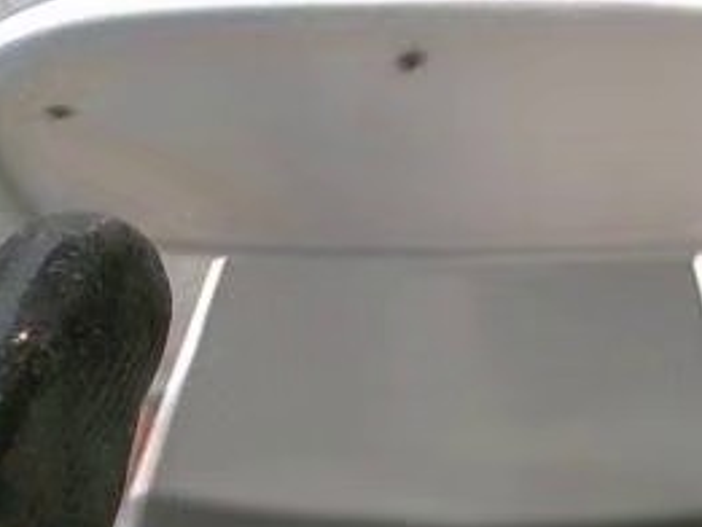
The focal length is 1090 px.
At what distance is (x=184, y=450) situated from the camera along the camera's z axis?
668 mm

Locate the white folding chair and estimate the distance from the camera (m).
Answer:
(450, 119), 0.404 m

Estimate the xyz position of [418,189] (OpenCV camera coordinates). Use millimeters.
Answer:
(28, -31, 448)

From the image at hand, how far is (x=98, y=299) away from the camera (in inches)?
3.52

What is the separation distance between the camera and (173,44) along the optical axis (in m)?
0.376

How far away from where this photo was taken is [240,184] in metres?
0.451

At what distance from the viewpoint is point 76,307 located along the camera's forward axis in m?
0.085

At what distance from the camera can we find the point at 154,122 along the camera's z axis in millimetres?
416

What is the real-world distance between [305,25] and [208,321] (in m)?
0.436

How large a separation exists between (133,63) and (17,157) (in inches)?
3.34

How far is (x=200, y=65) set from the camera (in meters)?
0.384

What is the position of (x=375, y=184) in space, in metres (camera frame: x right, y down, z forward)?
(0.010, -0.033, 0.445)

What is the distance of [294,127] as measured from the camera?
0.412 meters
